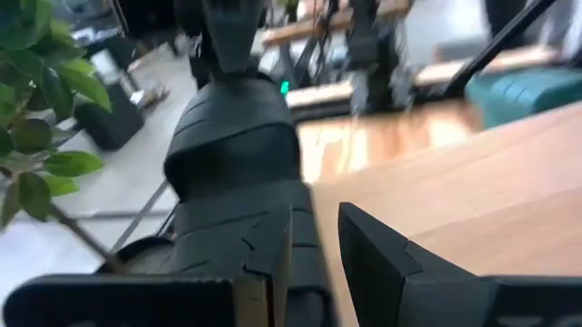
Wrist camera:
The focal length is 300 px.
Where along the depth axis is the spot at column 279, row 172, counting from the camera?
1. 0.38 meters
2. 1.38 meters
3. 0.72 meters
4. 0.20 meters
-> 4
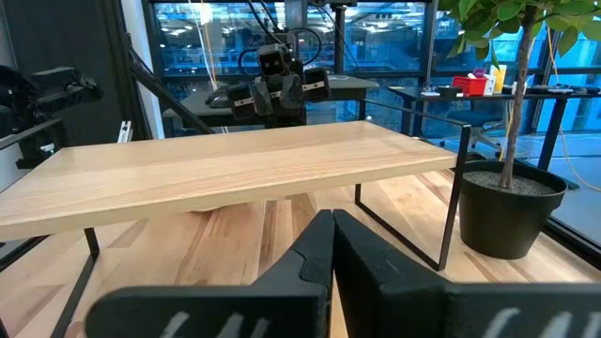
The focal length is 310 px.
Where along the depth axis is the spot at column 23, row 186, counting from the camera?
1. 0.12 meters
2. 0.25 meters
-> 2
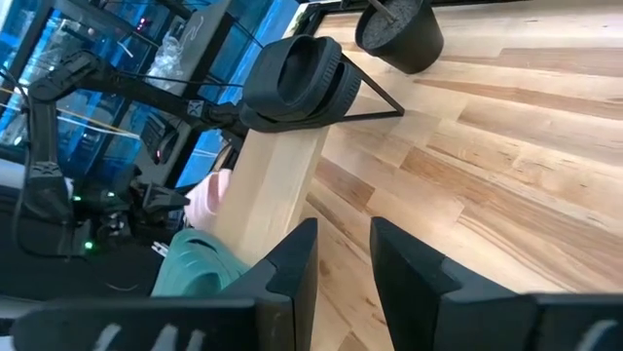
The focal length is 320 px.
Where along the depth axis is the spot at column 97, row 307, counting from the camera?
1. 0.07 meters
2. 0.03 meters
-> 2
